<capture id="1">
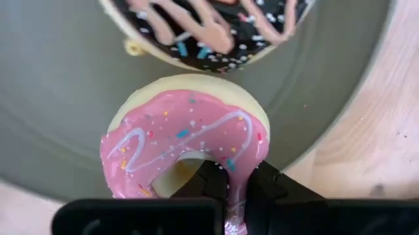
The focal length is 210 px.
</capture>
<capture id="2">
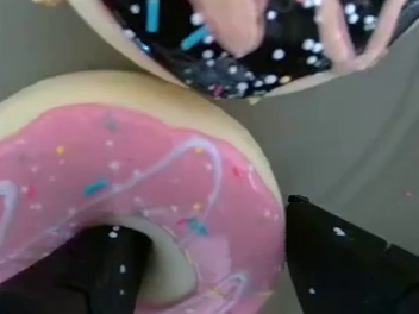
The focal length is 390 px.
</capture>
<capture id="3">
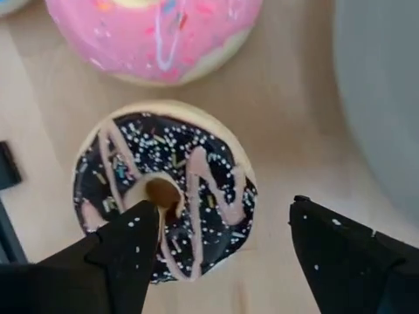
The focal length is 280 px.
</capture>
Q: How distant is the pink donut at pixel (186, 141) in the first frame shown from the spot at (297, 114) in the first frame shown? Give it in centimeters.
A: 7.9
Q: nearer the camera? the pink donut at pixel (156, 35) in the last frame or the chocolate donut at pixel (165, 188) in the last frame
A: pink donut
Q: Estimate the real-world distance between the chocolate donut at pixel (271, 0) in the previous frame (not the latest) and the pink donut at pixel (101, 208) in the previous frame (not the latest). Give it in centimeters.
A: 5.0
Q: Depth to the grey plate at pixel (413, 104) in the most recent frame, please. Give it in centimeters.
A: 11.6
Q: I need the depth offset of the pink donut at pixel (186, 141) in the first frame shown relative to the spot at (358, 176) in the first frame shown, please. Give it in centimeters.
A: -10.3
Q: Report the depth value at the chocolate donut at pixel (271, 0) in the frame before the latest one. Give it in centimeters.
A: 5.6
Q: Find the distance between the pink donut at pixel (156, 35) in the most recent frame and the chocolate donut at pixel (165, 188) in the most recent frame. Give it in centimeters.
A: 5.9
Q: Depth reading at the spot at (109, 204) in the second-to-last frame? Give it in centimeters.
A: 7.7
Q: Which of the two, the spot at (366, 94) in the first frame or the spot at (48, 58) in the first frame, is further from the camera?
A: spot at (366, 94) in the first frame
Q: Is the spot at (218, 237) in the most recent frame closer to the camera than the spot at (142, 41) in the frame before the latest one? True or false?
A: False
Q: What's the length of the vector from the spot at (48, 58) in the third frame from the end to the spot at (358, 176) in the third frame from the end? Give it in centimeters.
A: 23.5
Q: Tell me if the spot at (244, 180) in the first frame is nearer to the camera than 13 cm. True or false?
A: True
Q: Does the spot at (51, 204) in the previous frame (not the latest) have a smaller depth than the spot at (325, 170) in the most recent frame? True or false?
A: True
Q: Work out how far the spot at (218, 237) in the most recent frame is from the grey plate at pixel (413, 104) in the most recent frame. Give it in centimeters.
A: 9.4
